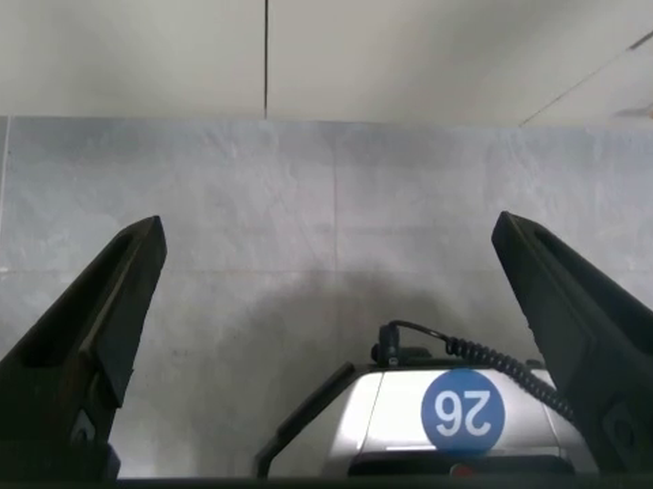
1. Give me the range from the camera to the surface at [250, 291]. A rough figure will do. Reply in plain English.
The range from the camera to the surface at [250, 291] is 735 mm.
2. Next: the surface at [234, 44] or the surface at [187, 179], which is closer to the camera? Reply in plain English.
For the surface at [234, 44] versus the surface at [187, 179], closer to the camera is the surface at [234, 44].
3. Of the two, the surface at [89, 205] and the surface at [456, 128], which one is farther back? Reply in plain English.
Checking the surface at [89, 205] against the surface at [456, 128], the farther from the camera turns out to be the surface at [456, 128].
